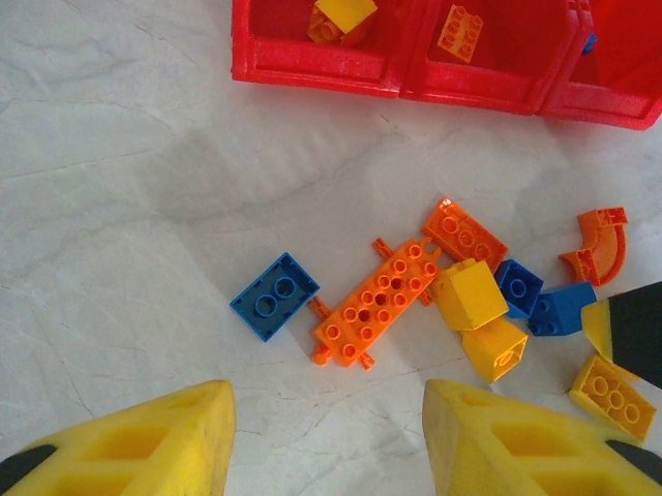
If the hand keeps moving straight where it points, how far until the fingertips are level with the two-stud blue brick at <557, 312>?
The two-stud blue brick at <557, 312>: 17.0 cm.

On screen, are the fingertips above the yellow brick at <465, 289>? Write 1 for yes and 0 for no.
0.

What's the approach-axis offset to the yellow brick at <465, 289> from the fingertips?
Roughly 16.4 cm.

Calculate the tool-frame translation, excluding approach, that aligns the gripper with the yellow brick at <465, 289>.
The gripper should go 9.4 cm to the right and 7.1 cm down.

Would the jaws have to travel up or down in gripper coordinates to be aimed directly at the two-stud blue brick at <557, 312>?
The gripper should go down.

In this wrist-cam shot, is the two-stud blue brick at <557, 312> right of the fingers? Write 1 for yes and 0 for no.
1

